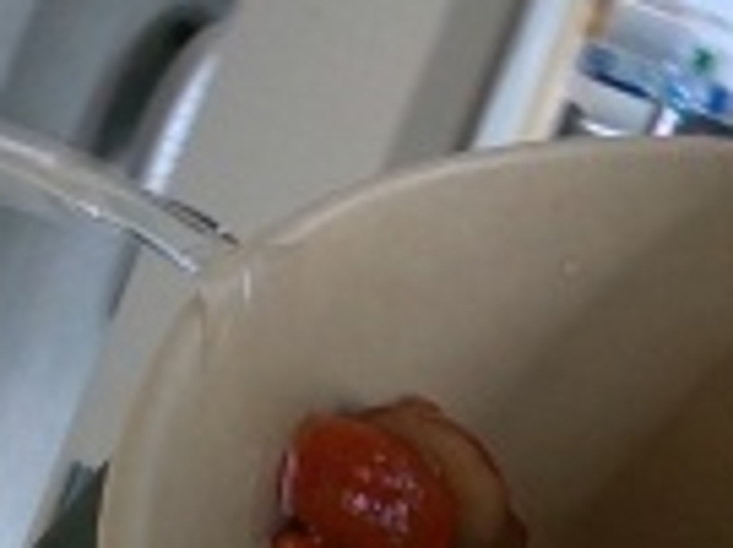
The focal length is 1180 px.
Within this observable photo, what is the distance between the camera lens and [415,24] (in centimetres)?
153.5

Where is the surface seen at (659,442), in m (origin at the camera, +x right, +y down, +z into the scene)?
(0.031, 0.017, 0.119)

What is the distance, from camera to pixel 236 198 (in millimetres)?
1563

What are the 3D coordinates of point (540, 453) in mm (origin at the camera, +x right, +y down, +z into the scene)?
(18, 18, 118)

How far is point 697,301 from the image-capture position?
10.8 centimetres

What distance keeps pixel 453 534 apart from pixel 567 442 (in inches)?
1.06

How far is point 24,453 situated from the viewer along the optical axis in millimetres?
2209

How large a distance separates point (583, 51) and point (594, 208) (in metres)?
1.543

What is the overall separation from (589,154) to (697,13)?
144.3 centimetres

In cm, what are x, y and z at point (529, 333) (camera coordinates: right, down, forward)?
(1.5, 0.6, 10.9)

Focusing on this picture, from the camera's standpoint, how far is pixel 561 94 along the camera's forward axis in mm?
1577

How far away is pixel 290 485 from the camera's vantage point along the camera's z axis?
92 mm

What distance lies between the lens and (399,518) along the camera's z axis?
91mm

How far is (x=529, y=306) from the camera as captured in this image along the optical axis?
107mm

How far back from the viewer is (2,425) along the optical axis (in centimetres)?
210.3

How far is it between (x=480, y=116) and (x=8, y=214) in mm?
801
